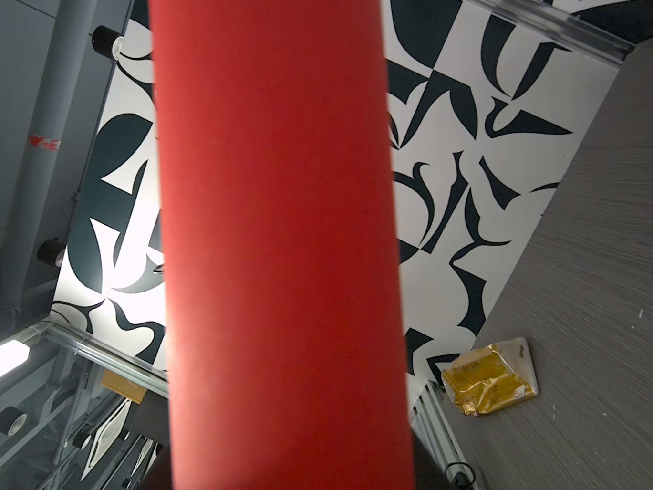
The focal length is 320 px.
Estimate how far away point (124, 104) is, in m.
0.710
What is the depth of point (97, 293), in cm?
78.5
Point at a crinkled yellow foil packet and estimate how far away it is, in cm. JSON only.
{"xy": [490, 379], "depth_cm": 52.7}
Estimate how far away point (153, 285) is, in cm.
76.8
